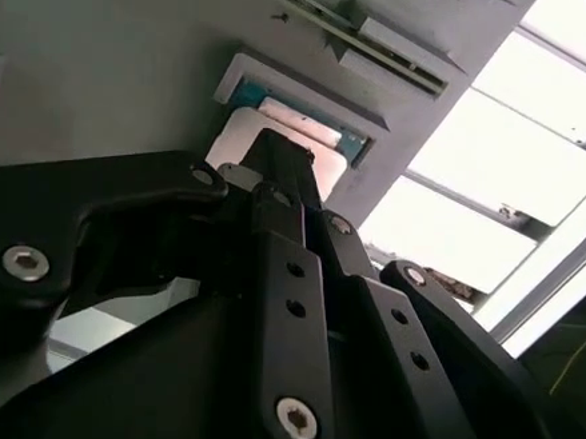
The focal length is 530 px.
- distance camera to the point at <67, 60> (inches): 7
- depth of the chip at <322, 151> (inches): 7
- depth to the point at <325, 36> (inches): 7
- the point at <95, 399> / the point at <278, 183> distance (inches): 3
